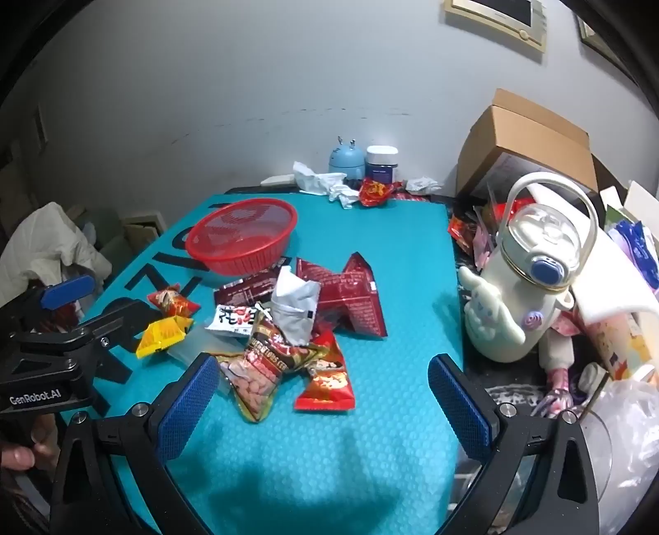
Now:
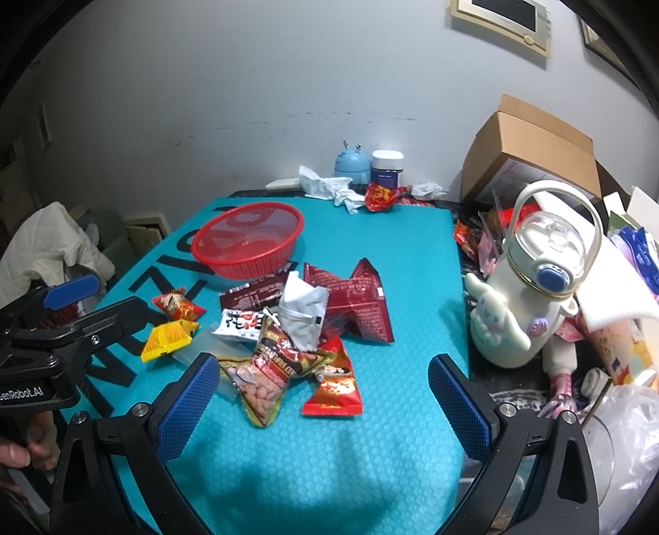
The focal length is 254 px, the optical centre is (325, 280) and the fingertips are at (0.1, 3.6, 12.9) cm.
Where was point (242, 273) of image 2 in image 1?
[236, 268]
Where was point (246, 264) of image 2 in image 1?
[240, 260]
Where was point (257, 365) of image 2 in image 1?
[249, 360]
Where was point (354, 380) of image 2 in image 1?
[346, 374]
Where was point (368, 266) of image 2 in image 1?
[360, 260]
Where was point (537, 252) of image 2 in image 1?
[530, 244]
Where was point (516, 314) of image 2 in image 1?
[510, 307]
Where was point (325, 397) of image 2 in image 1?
[318, 391]
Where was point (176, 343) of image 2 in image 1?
[170, 338]
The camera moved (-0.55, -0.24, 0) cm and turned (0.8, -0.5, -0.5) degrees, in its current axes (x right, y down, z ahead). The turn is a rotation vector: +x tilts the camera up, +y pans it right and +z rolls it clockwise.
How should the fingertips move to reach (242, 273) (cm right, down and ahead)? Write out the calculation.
In image 1: (236, 268)
Lens distortion: small
Corrected for the turn = (236, 268) rotated by (-0.8, 0.5, 0.5) degrees = (239, 271)
Parallax in x = 239 - 242 = -3 px, too small to triangulate
Depth by eye ≈ 33.5 cm
Right of the camera ≈ -11.3 cm
Down from the camera ≈ -1.0 cm
From the fingertips = (right, down, depth) - fingertips = (-11.3, -1.0, 33.5) - (0.1, 3.6, 12.9) = (-11.4, -4.6, 20.6) cm
Between the fingers? no
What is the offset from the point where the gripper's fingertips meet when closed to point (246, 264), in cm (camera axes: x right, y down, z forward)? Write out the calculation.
In image 1: (240, 260)
Lens distortion: small
Corrected for the turn = (240, 260) rotated by (-0.8, 0.5, 0.5) degrees = (243, 263)
Parallax in x = 243 - 246 = -3 px, too small to triangulate
Depth by eye ≈ 32.0 cm
Right of the camera ≈ -10.2 cm
Down from the camera ≈ -2.1 cm
From the fingertips = (right, down, depth) - fingertips = (-10.2, -2.1, 32.0) - (0.1, 3.6, 12.9) = (-10.3, -5.7, 19.1) cm
Between the fingers? no
